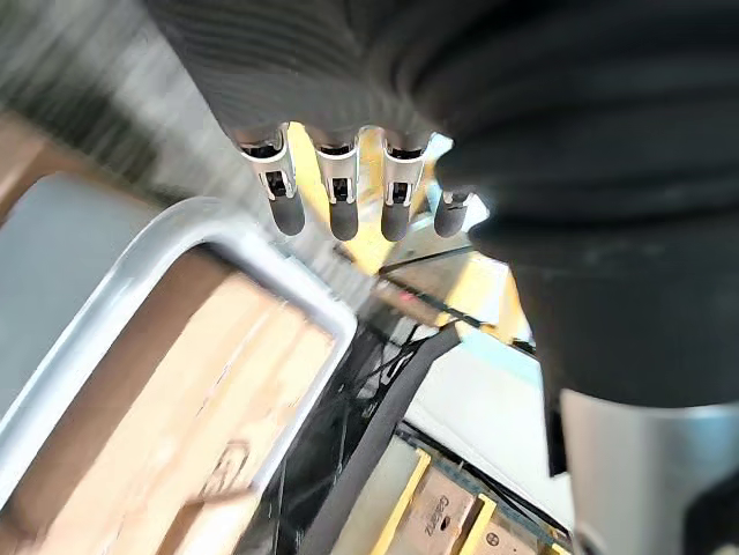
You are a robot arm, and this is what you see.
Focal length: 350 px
Q: Point (313, 74) or point (232, 434): which one is farther away from the camera? Tell me briefly.
A: It's point (232, 434).
Q: Can you measure point (72, 53) to point (491, 182)? Tell me briefly.
A: roughly 705 millimetres
Q: Is point (315, 296) or point (641, 494) the nearer one? Tell me briefly.
A: Point (641, 494) is in front.
Q: Depth estimate for point (491, 182), please. Tell me briefly.
A: Roughly 59 millimetres.
Q: Is the distance from the camera to point (72, 53) greater than the distance to point (141, 417)? True or false?
A: True
